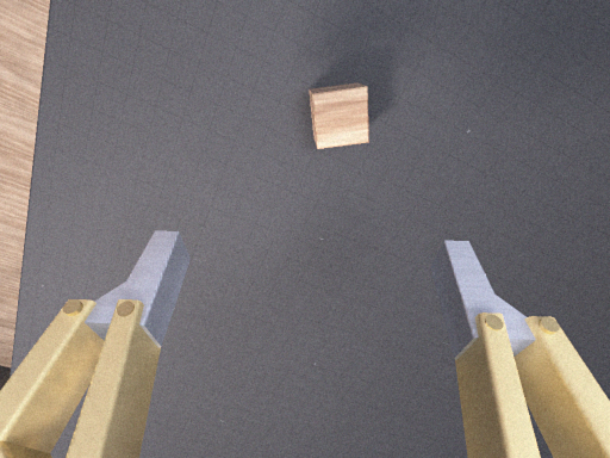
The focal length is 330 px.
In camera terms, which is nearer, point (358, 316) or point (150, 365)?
point (150, 365)

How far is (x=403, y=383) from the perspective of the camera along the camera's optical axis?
0.328 meters

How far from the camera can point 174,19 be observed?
0.592 feet

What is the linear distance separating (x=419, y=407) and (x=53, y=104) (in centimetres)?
40.2

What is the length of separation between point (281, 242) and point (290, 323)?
8.0 centimetres

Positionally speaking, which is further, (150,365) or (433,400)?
(433,400)

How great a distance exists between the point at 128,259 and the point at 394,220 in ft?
0.655

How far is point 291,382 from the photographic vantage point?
31.8 centimetres

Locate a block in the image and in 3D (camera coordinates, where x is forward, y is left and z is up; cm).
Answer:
[340,115], at (18.0, -1.9, 6.1)

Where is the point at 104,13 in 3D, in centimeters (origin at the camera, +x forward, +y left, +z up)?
(17.8, 10.7, 11.5)

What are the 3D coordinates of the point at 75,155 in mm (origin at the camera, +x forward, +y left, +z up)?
(211, 145, 46)

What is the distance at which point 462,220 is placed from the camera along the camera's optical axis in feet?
0.809

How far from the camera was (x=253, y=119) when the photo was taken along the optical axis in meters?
0.206

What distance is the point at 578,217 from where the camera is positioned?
25.1 centimetres

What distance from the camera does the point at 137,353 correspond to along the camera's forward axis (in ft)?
0.297

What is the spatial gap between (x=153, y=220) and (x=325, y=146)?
0.439 feet

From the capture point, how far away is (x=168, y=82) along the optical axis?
0.638 ft
